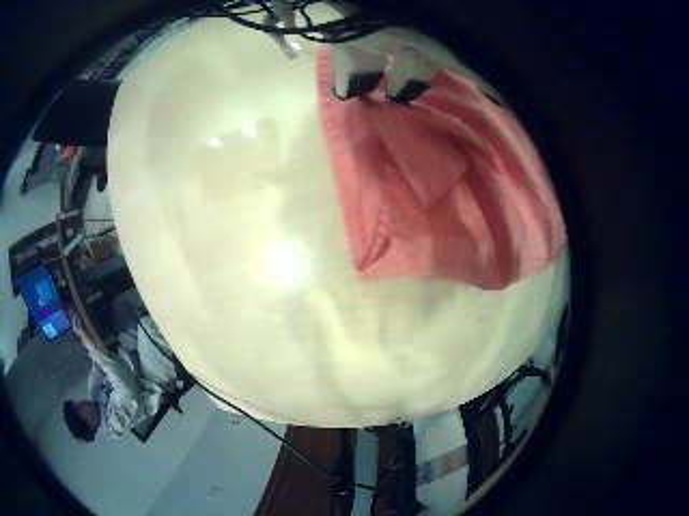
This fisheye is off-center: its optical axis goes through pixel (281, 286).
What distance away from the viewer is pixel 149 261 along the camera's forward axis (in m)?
0.154

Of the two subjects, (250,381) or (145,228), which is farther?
(250,381)

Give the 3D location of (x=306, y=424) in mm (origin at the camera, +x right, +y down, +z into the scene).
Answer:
(42, 229, 211)

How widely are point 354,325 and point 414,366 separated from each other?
85mm

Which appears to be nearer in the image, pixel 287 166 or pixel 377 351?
pixel 287 166

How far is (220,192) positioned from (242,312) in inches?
3.94

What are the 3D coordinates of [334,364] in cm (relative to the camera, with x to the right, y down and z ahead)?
(5.0, 7.3, 13.7)

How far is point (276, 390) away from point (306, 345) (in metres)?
0.096

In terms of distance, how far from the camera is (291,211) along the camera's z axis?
95mm

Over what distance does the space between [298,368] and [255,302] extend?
0.084 meters

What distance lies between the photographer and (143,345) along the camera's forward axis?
2.142 ft

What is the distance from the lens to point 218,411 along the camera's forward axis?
1415 millimetres

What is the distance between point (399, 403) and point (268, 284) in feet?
0.701

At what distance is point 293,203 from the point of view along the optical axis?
0.304 ft

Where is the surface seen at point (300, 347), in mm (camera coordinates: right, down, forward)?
(17, 55, 139)

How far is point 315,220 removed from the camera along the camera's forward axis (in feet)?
0.307

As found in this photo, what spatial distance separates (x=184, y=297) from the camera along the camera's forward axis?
15.8 centimetres

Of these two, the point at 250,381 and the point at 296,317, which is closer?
the point at 296,317

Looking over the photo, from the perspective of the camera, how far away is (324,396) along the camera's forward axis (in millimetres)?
163

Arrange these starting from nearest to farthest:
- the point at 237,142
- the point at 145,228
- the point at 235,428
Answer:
the point at 237,142 < the point at 145,228 < the point at 235,428

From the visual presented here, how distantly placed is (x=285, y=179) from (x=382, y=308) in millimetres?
109

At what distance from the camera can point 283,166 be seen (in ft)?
0.277

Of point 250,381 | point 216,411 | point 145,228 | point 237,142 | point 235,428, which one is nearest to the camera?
point 237,142
